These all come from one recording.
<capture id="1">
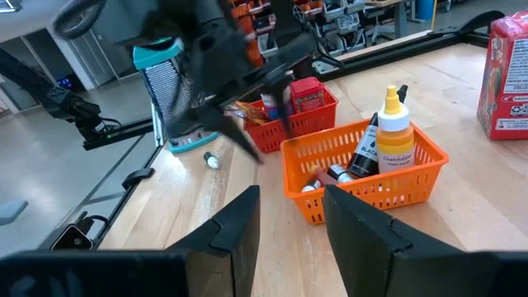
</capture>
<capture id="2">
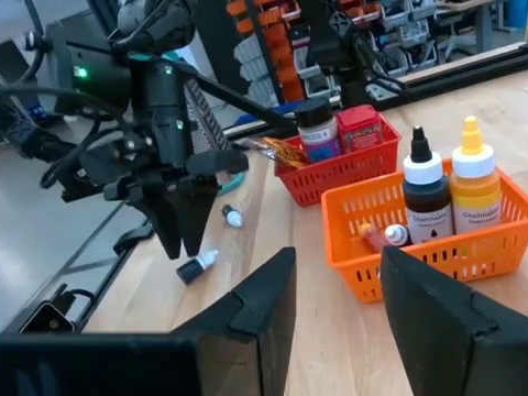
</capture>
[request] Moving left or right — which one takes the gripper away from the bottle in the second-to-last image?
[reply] left
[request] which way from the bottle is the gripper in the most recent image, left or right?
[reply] left
